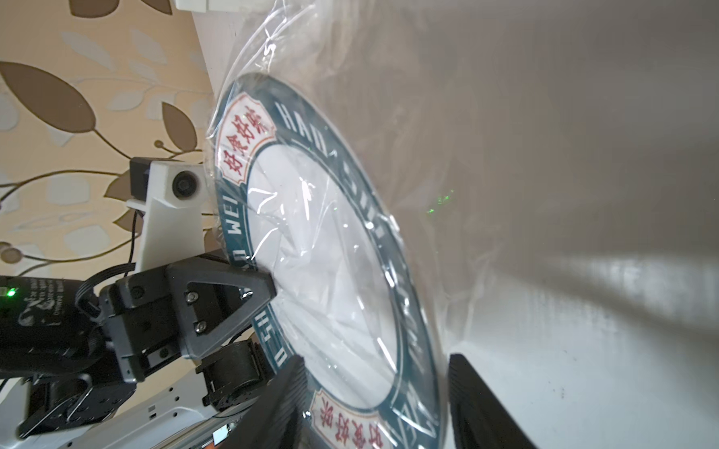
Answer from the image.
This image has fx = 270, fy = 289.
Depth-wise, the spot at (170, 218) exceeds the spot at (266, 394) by 13 cm.
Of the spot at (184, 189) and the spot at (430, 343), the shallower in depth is the spot at (430, 343).
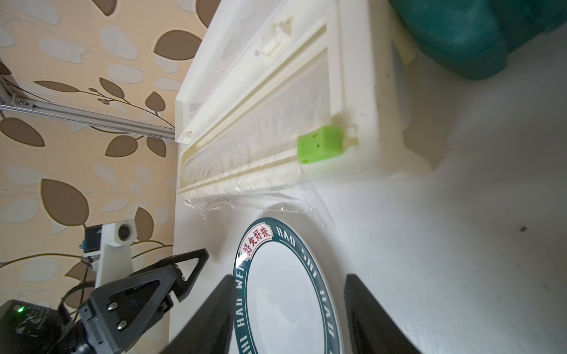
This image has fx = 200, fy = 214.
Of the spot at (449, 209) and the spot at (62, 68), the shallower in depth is the spot at (449, 209).
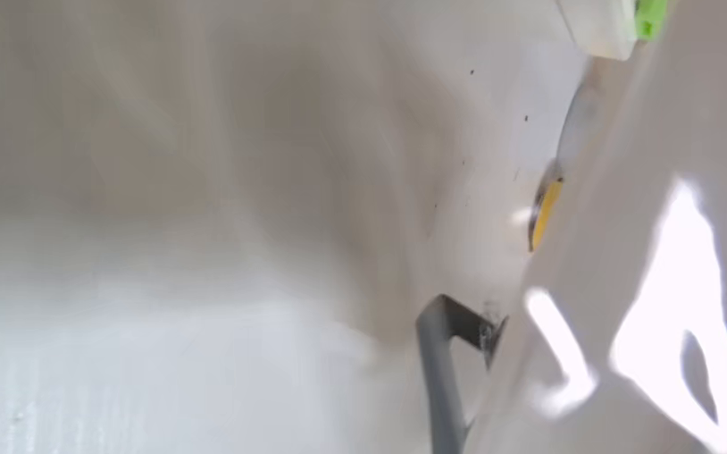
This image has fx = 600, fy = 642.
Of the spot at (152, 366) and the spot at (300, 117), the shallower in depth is the spot at (152, 366).
